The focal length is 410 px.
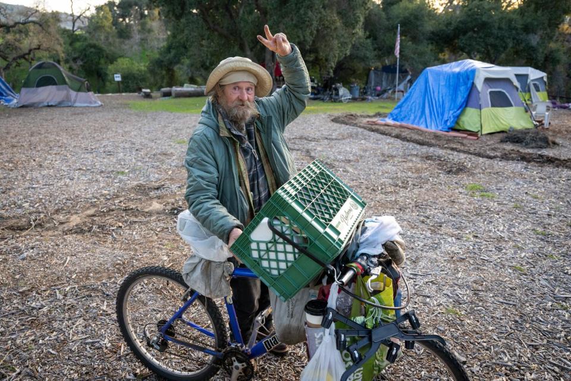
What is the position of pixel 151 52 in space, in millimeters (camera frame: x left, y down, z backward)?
(16808, -17255, -51219)

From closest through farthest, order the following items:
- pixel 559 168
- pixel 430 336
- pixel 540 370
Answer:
1. pixel 430 336
2. pixel 540 370
3. pixel 559 168

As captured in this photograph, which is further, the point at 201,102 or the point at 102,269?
the point at 201,102

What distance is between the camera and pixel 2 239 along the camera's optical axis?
4.77m

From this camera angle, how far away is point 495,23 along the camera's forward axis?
26.0 m

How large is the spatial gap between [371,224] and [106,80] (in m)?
49.1

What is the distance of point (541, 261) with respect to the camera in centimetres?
413

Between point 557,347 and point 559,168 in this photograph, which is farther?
point 559,168

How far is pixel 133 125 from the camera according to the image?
14234mm

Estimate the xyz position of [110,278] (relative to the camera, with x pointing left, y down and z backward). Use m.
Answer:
(1.67, 0.84, -3.91)

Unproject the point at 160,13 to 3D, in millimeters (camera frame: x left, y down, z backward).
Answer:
(6755, -9592, -22156)

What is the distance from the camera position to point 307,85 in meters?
2.68

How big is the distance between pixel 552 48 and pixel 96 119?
87.5 ft

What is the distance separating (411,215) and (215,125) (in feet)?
12.6

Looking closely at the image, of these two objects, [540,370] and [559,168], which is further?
[559,168]

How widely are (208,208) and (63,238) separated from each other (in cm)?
353

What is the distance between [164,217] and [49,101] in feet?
65.1

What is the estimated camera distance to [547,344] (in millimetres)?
2945

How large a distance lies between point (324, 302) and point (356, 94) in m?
27.3

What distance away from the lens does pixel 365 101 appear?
26.1 meters

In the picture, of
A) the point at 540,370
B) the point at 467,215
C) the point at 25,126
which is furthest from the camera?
the point at 25,126

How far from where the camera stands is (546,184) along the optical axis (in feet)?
22.2

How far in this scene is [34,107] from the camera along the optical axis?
828 inches
